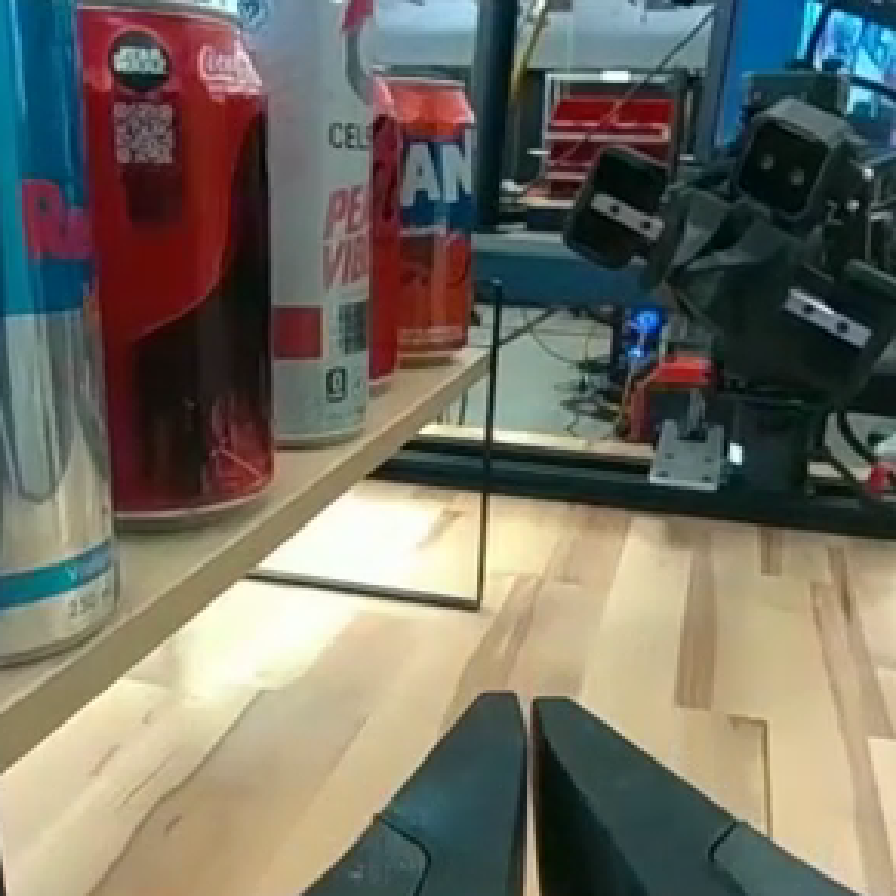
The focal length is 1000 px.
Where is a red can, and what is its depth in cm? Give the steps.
Position in the image: (432, 106)
Endpoints: (430, 82), (442, 359)
Span in the image = √((442 - 430)² + (359 - 82)²) = 277 px
True span ≈ 11.8 cm
Depth = focal length × true span / span in the image = 1000 × 11.8 / 277 = 42.6 cm
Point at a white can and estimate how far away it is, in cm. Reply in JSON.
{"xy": [321, 417], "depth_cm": 33.3}
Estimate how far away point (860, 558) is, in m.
0.653
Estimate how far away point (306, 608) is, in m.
0.555
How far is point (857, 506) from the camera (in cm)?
69.7
